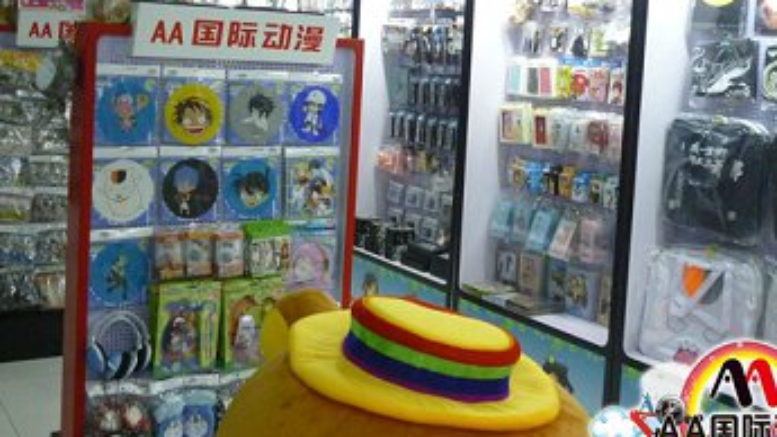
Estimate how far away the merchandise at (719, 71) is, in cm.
325.3
